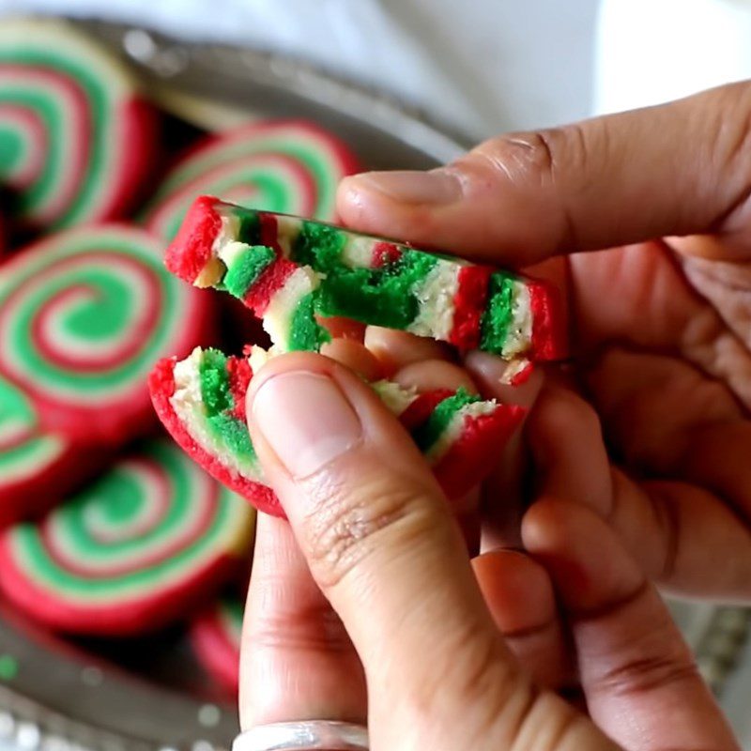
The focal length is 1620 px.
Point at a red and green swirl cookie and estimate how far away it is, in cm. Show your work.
Location: (359, 283)
Edge pixels: (173, 241), (559, 326)
Size in the image = sqrt((559 - 173)**2 + (326 - 241)**2) = 395 px
Actual size ~ 5.6 cm
Distance = focal length * actual size / size in the image = 1620 * 5.6 / 395 = 23.0 cm
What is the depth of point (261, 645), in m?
0.25
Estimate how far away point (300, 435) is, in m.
0.20
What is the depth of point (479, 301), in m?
0.23
